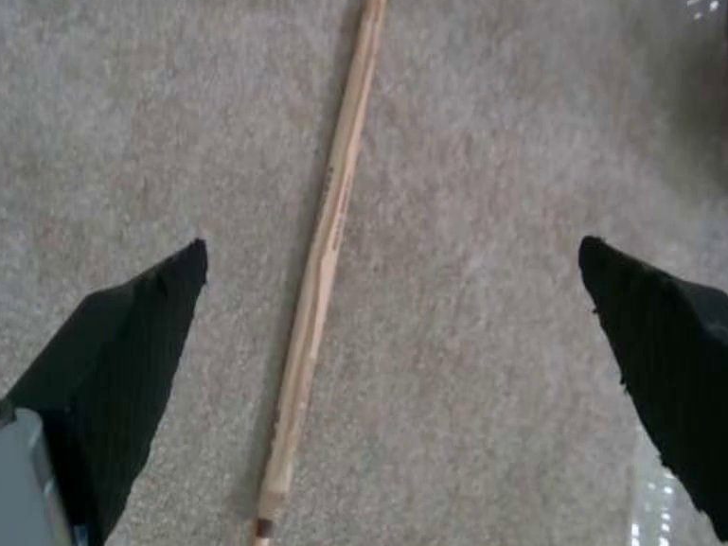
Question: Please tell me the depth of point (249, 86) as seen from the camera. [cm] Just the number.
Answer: 26.1

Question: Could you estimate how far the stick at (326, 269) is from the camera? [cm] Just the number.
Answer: 25.5

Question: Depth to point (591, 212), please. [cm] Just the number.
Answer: 33.8

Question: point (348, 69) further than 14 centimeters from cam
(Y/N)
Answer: Y

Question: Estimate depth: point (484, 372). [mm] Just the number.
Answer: 295

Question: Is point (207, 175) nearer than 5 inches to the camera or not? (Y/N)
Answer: N

